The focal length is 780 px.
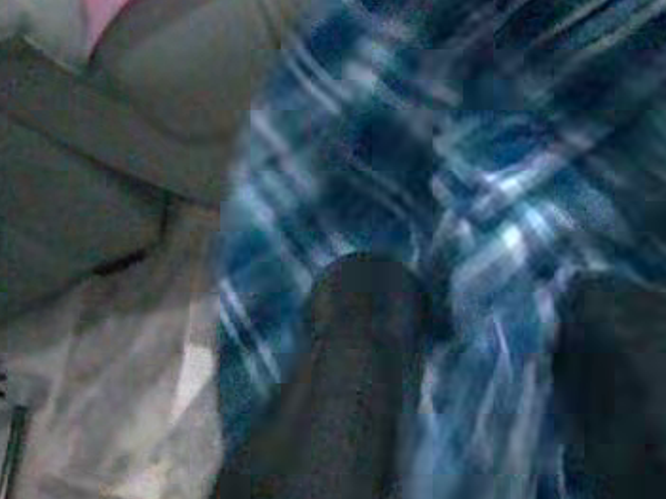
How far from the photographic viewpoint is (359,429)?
0.208 ft

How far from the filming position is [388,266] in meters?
0.087

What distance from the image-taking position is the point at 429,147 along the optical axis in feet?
0.387

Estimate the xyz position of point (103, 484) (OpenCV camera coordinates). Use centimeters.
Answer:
(-32.5, 33.7, 115.0)

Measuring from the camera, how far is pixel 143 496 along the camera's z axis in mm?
1094

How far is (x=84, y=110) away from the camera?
0.973 meters

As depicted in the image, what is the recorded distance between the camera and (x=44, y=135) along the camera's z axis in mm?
1029

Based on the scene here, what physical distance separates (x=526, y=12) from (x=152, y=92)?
853 mm

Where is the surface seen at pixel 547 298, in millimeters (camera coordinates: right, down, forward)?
(27, 6, 94)

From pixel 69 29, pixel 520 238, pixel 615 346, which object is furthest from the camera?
pixel 69 29

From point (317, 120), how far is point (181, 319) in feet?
3.589

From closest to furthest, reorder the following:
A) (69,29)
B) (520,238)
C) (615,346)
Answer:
(615,346), (520,238), (69,29)

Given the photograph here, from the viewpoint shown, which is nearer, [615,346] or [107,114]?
[615,346]

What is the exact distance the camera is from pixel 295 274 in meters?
0.126

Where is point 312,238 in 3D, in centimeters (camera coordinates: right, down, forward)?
(-0.3, -0.2, 12.7)

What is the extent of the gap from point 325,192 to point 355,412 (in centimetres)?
6.6

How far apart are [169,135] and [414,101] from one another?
91.0 centimetres

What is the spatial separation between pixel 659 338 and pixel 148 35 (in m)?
0.851

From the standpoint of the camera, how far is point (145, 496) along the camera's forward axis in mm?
1092

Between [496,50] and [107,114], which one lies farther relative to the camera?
[107,114]

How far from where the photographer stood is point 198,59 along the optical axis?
87.1cm

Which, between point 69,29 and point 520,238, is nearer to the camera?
point 520,238
